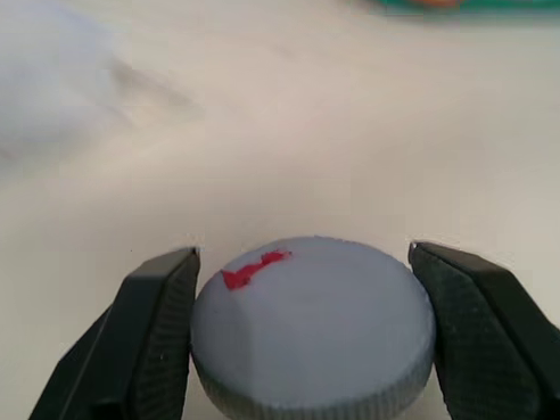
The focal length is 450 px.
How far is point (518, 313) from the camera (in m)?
0.065
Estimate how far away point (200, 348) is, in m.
0.080
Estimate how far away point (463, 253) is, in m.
0.085
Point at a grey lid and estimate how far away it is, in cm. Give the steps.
Pixel: (311, 337)
Edge pixels: (191, 339), (435, 339)
Size in pixels = 435 - 191 = 244 px
Physical size ~ 4.3 cm
Depth = focal length * physical size / size in pixels = 450 * 4.3 / 244 = 7.9 cm
